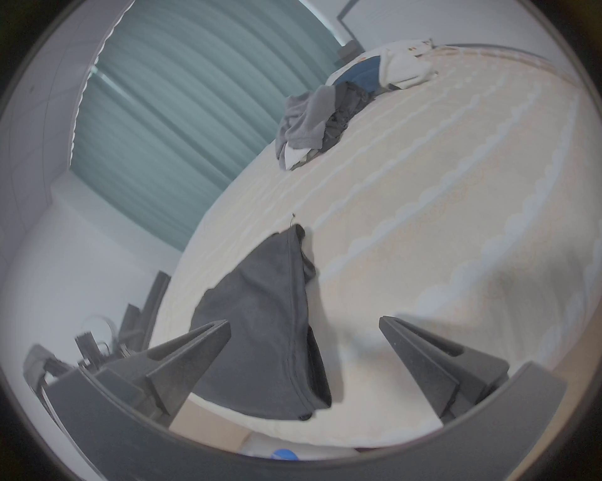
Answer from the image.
Query: The point at x=248, y=134 — depth in cm?
Result: 134.2
Query: distance camera the point at x=190, y=205
Report lengths in cm.
Result: 179.5
Query: How far back from the lens is the point at x=331, y=108 in cm?
Result: 32.8
Query: Which one is more in the foreground, the point at x=165, y=162 or the point at x=231, y=248?
Result: point at x=231, y=248
Query: How much distance separates the camera from the point at x=378, y=240 in cm?
Result: 14.1
Query: How far is the point at x=190, y=205 located from the point at x=231, y=248 in cm?
Result: 190.9
Query: What's the z-distance of the point at x=332, y=331 from the camera in cm?
Result: 12.4
Query: distance the point at x=248, y=134 and the point at x=378, y=240
Report lengths in cm.
Result: 167.2
